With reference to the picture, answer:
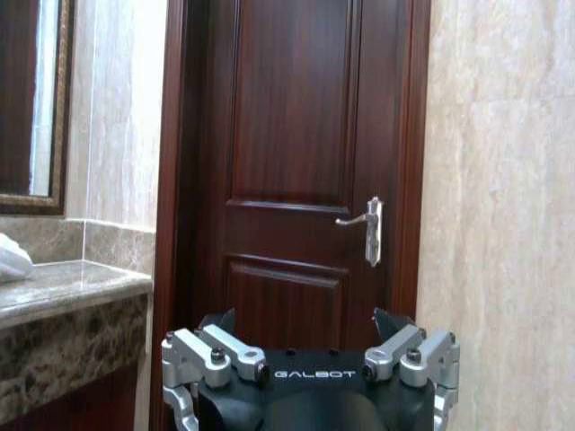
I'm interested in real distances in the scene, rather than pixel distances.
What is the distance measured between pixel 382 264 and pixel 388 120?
12.26 inches

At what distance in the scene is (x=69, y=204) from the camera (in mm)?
1095

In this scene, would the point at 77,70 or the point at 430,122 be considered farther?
the point at 77,70

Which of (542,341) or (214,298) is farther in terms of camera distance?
(214,298)

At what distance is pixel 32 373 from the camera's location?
710 millimetres

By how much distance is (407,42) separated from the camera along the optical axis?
722mm

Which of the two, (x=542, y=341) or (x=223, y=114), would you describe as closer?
(x=542, y=341)

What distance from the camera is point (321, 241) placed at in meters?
0.91

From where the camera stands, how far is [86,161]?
1.15 meters

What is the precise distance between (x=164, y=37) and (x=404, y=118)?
32.07 inches

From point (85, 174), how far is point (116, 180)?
0.16 meters

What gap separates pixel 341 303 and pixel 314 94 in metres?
0.50

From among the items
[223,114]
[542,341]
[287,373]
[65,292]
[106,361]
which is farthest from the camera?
[223,114]

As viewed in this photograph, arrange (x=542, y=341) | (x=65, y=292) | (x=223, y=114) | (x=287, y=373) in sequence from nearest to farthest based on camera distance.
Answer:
(x=287, y=373) → (x=542, y=341) → (x=65, y=292) → (x=223, y=114)

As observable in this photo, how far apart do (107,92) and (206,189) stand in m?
0.51

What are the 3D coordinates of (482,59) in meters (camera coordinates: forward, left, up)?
(0.675, -0.453, 0.280)

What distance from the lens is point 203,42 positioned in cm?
106.0

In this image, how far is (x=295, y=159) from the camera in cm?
94.8

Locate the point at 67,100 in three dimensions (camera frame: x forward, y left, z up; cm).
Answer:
(105.2, 80.6, 32.6)

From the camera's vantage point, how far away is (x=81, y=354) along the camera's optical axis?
0.81 metres

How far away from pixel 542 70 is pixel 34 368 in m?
1.29

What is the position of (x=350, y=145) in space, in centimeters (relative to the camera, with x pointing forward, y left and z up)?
(87.9, -18.5, 16.9)

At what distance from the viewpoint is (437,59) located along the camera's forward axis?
710 millimetres
